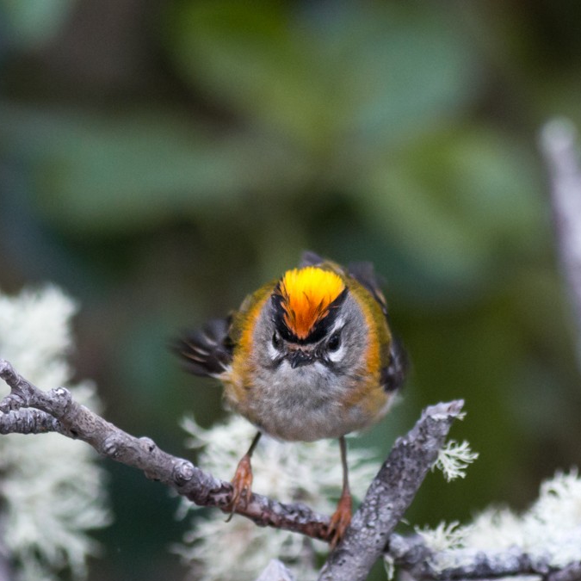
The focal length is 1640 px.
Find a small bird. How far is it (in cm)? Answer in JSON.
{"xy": [305, 363], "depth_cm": 42.1}
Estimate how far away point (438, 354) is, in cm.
59.0
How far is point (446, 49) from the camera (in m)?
0.606
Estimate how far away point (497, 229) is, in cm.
57.3
